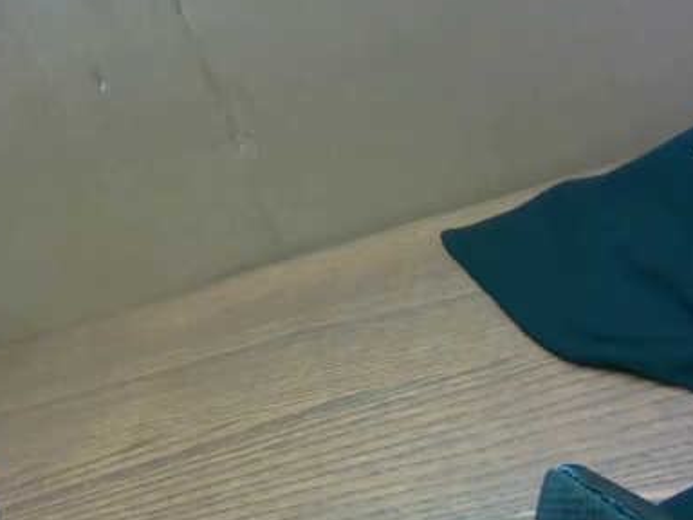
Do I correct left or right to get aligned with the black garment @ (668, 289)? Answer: right
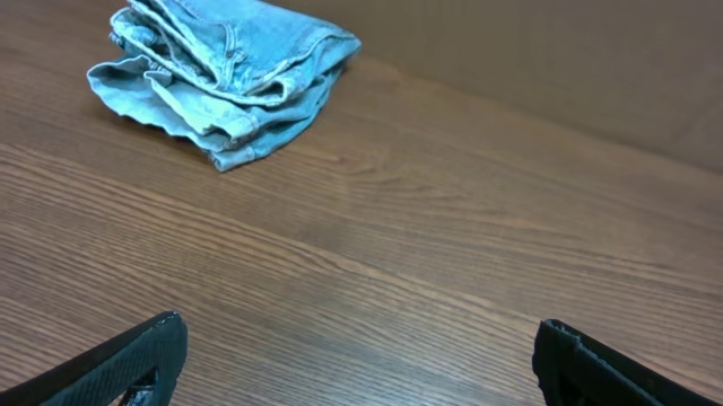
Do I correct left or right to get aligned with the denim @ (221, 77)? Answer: left
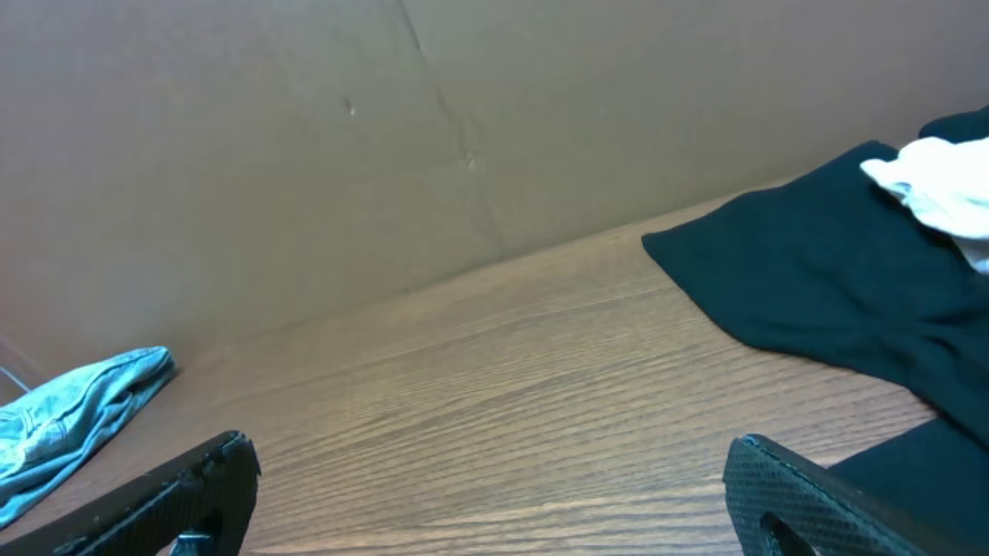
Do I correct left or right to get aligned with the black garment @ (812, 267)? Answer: right
